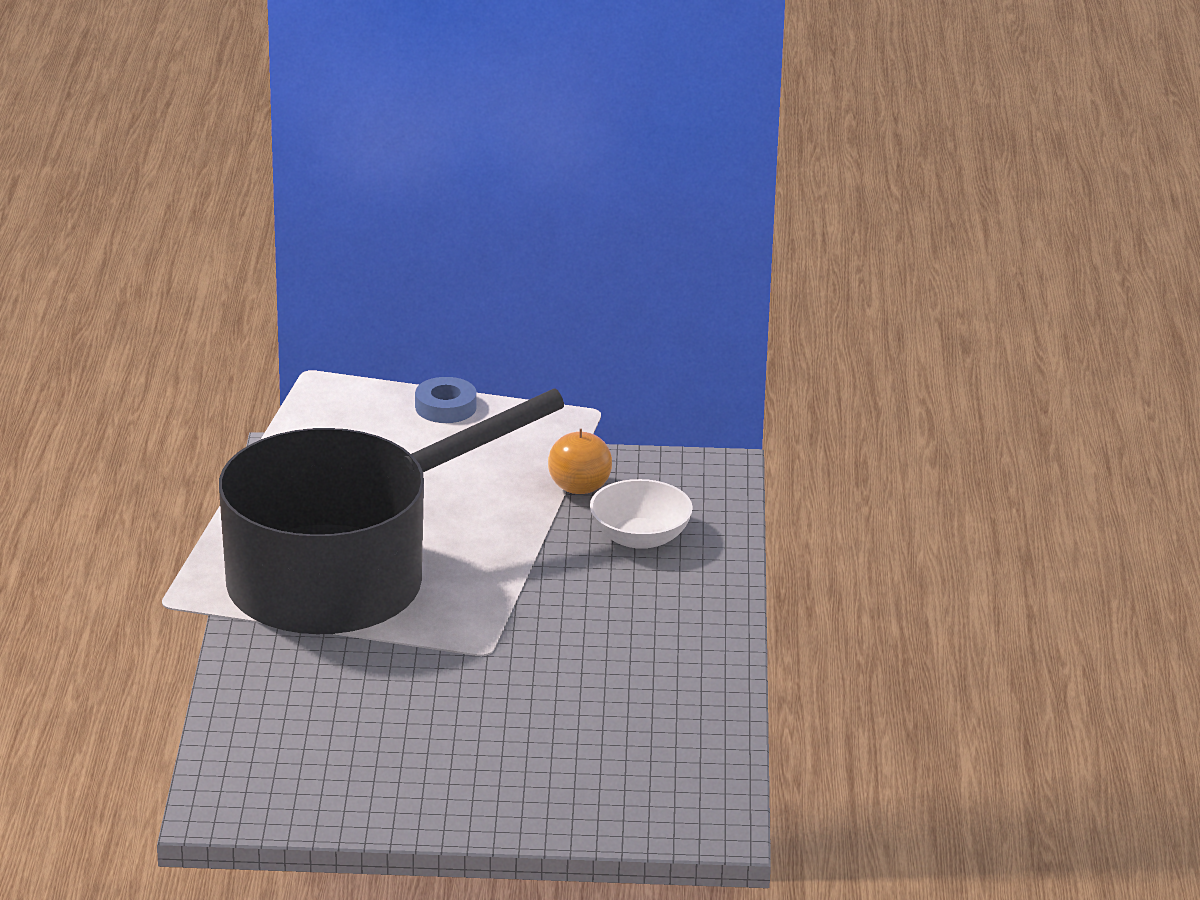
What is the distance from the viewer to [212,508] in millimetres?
5227

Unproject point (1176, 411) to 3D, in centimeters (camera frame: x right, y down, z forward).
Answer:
(89.8, -6.0, 552.3)

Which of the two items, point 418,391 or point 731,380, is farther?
point 731,380

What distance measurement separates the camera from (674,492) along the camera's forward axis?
3.614m

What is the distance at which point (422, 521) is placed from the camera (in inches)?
136.83

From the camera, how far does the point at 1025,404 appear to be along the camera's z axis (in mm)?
5532

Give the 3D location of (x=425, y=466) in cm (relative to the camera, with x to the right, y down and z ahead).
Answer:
(-17.2, 1.6, 350.2)

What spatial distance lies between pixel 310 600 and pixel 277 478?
0.186 m

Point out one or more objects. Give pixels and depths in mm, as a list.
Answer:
- bowl [641, 512]: 3625 mm

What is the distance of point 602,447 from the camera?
364.1 cm

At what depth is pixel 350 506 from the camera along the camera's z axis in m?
3.582

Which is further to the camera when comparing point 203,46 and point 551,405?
point 203,46

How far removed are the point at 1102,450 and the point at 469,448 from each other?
6.888ft

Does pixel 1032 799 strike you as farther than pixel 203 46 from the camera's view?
No

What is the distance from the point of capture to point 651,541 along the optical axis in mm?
3549

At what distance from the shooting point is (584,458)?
362.5 cm

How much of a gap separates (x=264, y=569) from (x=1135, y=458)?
7.529 feet

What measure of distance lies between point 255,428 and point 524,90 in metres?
1.600
